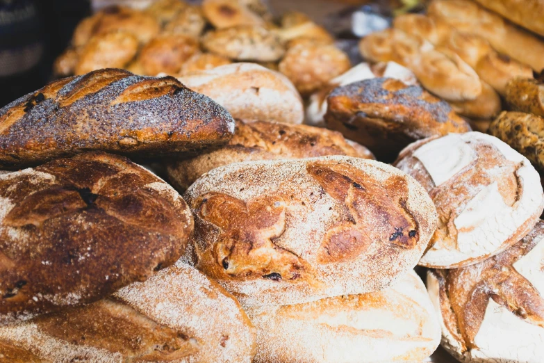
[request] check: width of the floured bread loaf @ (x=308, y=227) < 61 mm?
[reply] No
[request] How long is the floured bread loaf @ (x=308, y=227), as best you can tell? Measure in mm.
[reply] 255 mm
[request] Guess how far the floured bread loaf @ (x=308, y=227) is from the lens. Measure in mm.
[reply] 503 mm
